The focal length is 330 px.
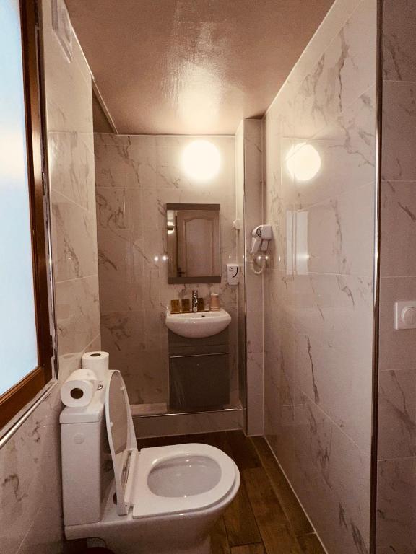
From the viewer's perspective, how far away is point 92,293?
1.75m

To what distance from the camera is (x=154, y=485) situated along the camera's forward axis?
1.53 meters

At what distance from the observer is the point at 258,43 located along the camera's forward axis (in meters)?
1.66

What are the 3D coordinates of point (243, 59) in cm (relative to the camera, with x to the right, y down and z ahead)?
(19, -118, 178)

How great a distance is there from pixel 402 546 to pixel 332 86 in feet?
6.04

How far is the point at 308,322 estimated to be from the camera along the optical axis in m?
1.75

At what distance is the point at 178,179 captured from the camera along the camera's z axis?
2832 mm

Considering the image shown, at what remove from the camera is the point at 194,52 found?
1713mm

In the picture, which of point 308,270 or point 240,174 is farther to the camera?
point 240,174

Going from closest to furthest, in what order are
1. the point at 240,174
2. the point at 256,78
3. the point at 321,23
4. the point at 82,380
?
1. the point at 82,380
2. the point at 321,23
3. the point at 256,78
4. the point at 240,174

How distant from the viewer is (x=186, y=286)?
2859 millimetres

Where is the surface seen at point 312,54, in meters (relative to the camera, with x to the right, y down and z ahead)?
(0.52, -1.10, 1.63)

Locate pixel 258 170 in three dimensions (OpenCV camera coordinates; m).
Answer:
(0.39, -0.82, 2.55)

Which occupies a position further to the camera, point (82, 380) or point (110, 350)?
point (110, 350)

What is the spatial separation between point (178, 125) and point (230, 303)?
5.01 ft

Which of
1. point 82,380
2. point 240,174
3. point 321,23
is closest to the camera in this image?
point 82,380

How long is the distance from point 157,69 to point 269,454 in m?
2.60

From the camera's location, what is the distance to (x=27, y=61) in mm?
1008

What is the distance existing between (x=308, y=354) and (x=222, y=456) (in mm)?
668

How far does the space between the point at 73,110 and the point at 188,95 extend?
0.92 metres

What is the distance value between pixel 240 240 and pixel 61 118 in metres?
1.73

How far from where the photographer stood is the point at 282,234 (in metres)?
2.15

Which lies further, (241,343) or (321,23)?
(241,343)
